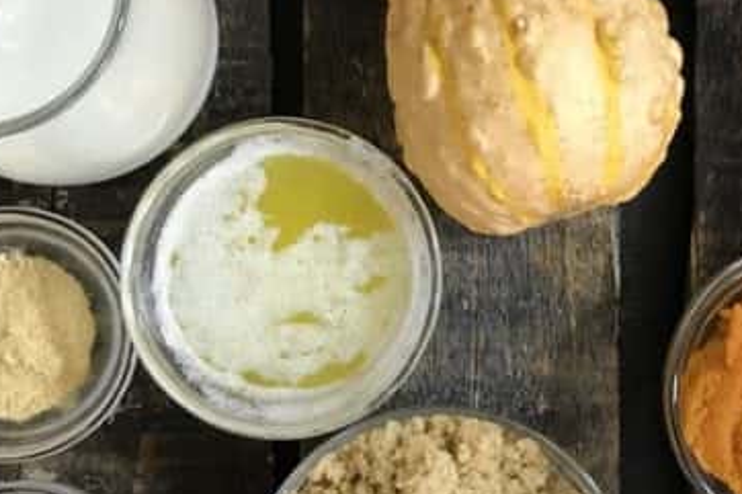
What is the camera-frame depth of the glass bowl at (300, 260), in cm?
43.1
